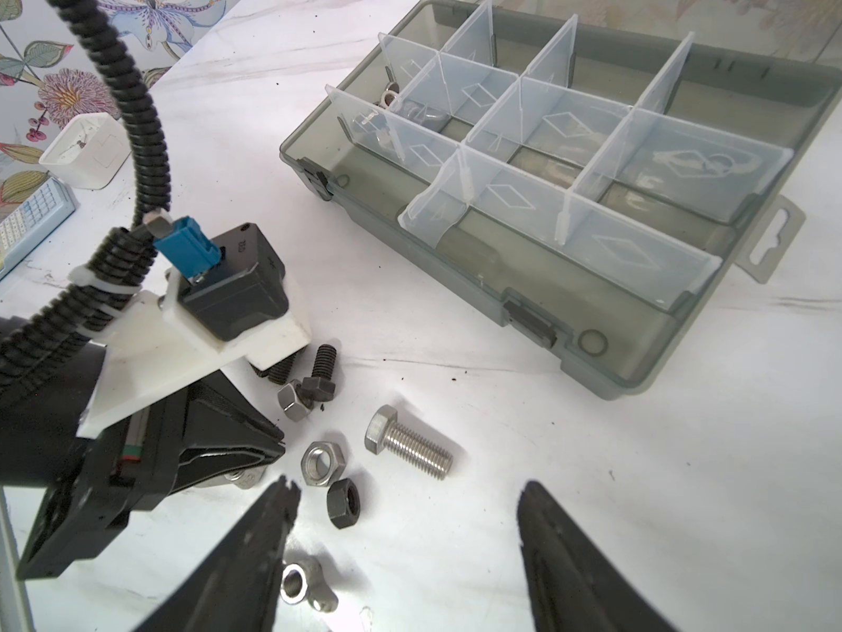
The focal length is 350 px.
Q1. At what distance from the camera does the silver wing nut at (242, 477) appear?
A1. 22.5 centimetres.

Q2. How far do I shift left or right to line up with the silver wing nut at (242, 477)?
A2. Left: 9.9 centimetres.

